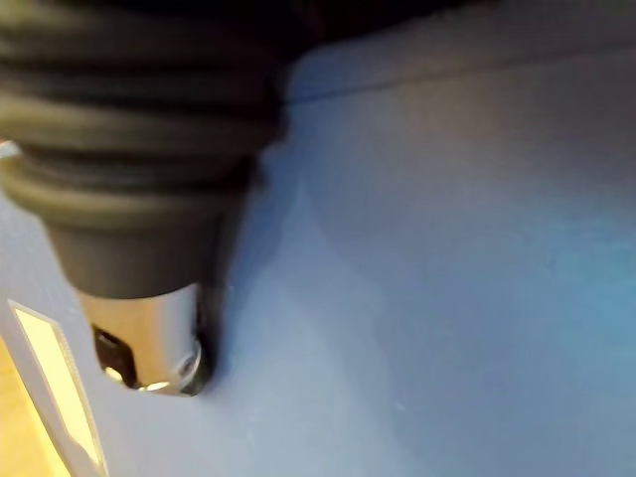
The spot at (195, 26) or the spot at (236, 149), farther from camera?
The spot at (236, 149).

Find which of the spot at (78, 206) and the spot at (114, 314) lies farther from the camera.
The spot at (114, 314).

Find the depth of the spot at (96, 128). Roughly is fine.
7 cm.

Which is the more distant of the spot at (48, 134) and the spot at (59, 244)?
The spot at (59, 244).

